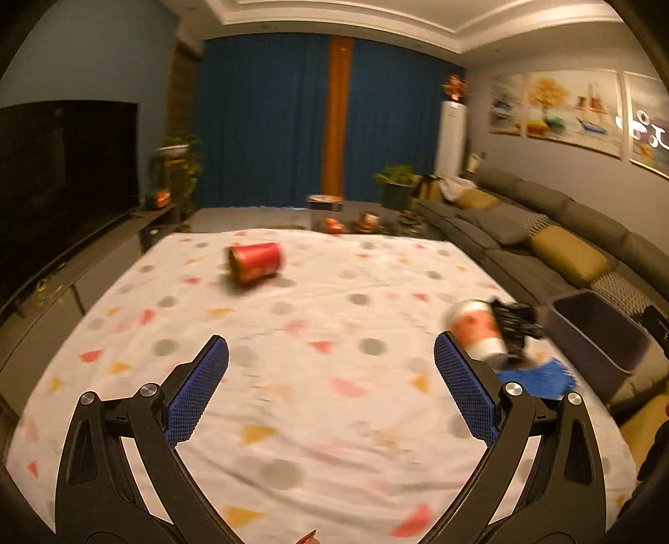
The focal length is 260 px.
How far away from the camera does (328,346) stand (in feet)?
0.967

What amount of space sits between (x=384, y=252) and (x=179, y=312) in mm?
422

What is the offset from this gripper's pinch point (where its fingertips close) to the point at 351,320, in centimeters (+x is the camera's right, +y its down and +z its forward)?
(2.8, 3.8, 21.1)

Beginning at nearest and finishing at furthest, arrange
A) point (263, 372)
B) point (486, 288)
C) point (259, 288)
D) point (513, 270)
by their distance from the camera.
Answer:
point (263, 372), point (259, 288), point (486, 288), point (513, 270)

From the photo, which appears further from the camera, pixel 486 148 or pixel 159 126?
pixel 486 148

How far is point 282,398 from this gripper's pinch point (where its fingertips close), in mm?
139

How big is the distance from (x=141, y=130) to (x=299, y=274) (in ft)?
7.141

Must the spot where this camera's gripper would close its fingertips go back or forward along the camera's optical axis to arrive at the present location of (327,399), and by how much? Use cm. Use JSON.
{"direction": "forward", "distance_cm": 9.6}

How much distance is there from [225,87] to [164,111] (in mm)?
1012

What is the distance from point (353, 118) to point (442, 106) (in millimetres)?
1313

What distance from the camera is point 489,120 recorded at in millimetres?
2327

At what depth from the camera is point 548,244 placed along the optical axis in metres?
1.310

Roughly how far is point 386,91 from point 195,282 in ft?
10.998

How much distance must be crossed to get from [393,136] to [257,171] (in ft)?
5.900

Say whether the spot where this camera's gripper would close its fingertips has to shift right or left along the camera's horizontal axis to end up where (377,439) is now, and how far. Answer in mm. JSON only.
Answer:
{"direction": "right", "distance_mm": 41}

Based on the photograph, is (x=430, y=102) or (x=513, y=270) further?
(x=430, y=102)

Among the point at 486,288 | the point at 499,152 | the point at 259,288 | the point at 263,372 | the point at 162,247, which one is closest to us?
the point at 263,372

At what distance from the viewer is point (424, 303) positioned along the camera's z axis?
390mm

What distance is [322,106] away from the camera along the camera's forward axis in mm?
2690

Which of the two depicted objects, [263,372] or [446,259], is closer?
[263,372]

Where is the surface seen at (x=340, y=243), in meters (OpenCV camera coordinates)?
(0.020, -0.052, 0.580)

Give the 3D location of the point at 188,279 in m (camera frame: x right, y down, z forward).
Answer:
(-0.249, 0.023, 0.393)

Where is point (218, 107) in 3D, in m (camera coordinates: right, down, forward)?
(-1.425, -1.993, 2.511)

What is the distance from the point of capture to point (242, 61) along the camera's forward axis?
7.476 feet

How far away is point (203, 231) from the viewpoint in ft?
7.588

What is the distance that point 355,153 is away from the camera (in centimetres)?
299.6

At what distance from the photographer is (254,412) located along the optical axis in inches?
7.96
